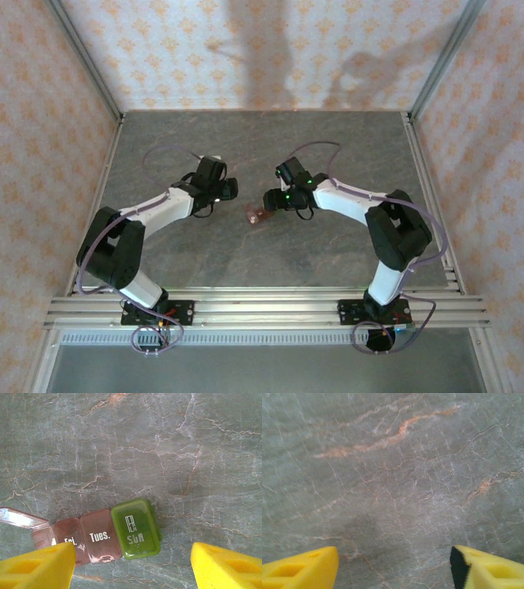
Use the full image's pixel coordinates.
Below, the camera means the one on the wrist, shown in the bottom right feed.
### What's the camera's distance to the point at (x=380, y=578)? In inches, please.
6.0 in

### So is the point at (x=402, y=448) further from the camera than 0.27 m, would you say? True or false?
false

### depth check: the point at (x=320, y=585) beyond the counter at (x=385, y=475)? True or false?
false

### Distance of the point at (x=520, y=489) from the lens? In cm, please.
19.9 cm

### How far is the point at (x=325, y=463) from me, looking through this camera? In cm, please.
16.6 cm

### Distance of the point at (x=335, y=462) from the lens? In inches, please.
6.6 in

